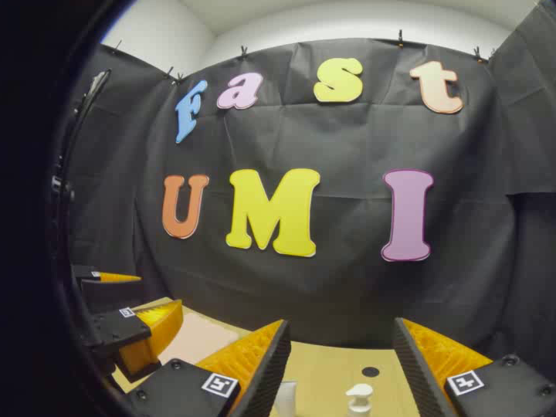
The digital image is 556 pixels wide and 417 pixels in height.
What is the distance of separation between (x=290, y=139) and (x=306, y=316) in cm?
67.4

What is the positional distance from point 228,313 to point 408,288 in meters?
0.657

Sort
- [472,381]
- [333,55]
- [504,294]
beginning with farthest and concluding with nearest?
[333,55] → [504,294] → [472,381]

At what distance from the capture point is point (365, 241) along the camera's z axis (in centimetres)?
71.4

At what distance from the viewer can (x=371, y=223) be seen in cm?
71.0

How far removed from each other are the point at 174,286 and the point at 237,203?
503 mm

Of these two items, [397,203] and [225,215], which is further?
[225,215]

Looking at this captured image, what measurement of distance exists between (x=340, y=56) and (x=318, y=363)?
1213mm

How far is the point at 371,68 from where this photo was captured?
0.747m

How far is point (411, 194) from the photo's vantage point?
0.672 metres

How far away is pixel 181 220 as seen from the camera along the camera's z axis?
3.146 feet

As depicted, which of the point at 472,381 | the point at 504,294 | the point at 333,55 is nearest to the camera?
the point at 472,381

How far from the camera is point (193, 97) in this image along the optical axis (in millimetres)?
997

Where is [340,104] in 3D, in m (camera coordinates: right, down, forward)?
(0.188, -0.403, 0.777)

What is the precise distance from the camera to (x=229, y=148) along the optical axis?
902 mm

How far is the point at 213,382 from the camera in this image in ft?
0.227

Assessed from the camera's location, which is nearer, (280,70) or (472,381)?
(472,381)

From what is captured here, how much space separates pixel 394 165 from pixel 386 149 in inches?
2.56

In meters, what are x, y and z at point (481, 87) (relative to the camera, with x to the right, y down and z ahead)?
(0.682, -0.540, 0.602)

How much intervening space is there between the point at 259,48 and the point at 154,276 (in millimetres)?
1216

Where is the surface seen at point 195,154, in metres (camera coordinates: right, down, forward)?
(-0.334, -0.243, 0.956)

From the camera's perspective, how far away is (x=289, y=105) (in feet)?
2.737
